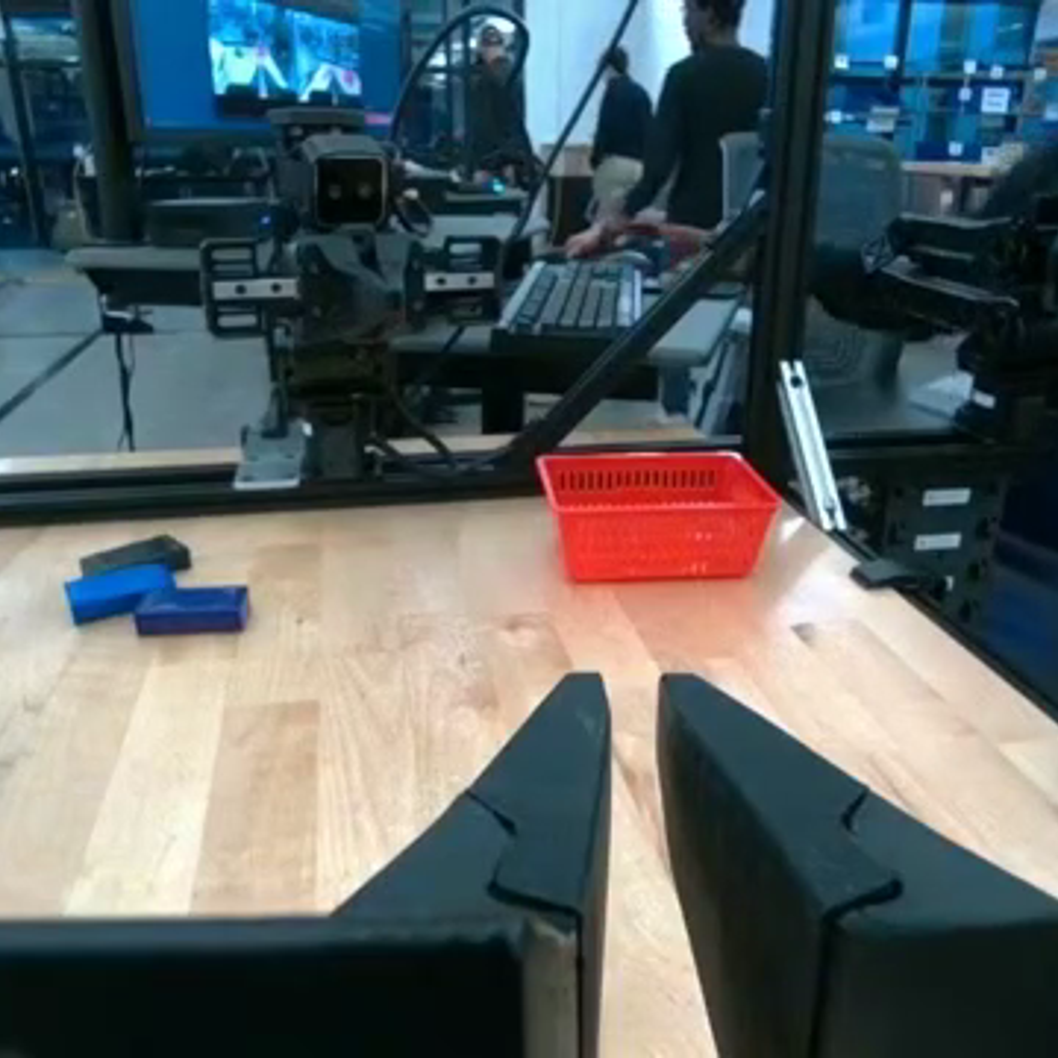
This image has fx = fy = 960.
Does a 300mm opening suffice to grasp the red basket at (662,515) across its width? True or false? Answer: True
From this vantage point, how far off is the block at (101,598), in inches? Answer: 22.2in
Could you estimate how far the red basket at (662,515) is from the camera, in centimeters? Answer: 60.9cm
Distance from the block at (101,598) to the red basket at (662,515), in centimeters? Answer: 34.6cm
